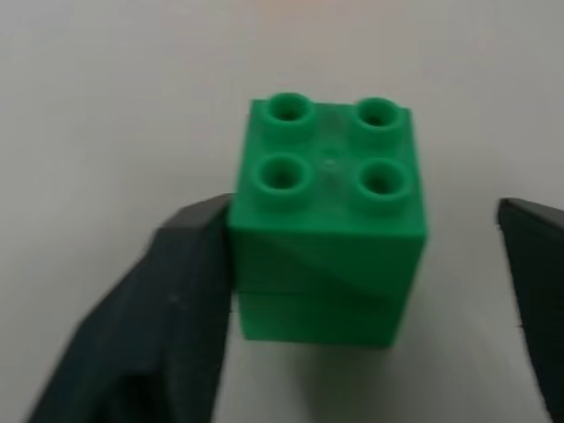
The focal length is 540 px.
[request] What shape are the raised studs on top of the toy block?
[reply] The studs are round with hollow centres.
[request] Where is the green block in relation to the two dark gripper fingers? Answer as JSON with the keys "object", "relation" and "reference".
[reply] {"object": "green block", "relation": "between", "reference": "two dark gripper fingers"}
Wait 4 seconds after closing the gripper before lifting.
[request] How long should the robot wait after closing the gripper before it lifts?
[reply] 4 seconds
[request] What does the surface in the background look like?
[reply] Plain, pale grey surface
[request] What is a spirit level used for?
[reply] A spirit level is used to check whether a surface is perfectly horizontal or vertical.
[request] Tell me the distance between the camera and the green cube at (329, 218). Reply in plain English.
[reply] Looks like 8.2 cm.
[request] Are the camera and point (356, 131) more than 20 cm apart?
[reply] no
